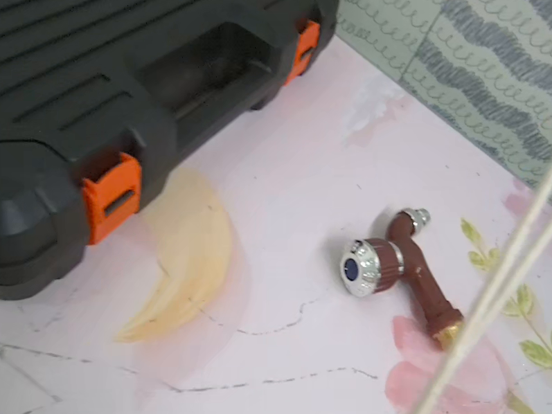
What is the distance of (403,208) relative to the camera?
41.5 cm

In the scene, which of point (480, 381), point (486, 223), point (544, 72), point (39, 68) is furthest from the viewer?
point (544, 72)

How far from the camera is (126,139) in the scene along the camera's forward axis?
0.265 meters

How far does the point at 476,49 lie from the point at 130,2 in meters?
0.391

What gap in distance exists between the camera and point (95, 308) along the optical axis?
27.8cm

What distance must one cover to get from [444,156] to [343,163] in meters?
0.125

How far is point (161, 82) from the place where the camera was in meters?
0.329

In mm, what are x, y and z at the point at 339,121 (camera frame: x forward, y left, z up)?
(455, -62, 76)

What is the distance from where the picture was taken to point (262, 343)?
0.981 feet

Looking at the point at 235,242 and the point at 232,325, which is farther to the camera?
the point at 235,242

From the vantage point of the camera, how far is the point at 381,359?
320 millimetres

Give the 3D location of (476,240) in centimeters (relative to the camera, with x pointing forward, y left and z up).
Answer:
(42.3, -18.4, -3.0)

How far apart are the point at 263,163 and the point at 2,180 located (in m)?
0.211

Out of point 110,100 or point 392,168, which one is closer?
point 110,100

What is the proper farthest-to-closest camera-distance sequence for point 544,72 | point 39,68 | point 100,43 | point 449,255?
1. point 544,72
2. point 449,255
3. point 100,43
4. point 39,68

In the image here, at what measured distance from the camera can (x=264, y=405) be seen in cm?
27.6

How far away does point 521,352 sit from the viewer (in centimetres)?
36.6

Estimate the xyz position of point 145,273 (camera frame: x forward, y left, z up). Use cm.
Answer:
(30.1, 8.5, -4.2)

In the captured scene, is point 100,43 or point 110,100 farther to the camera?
point 100,43

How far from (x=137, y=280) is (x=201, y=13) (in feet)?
0.603

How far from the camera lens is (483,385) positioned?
0.335 meters

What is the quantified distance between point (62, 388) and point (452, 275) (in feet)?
0.991

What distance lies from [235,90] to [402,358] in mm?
220
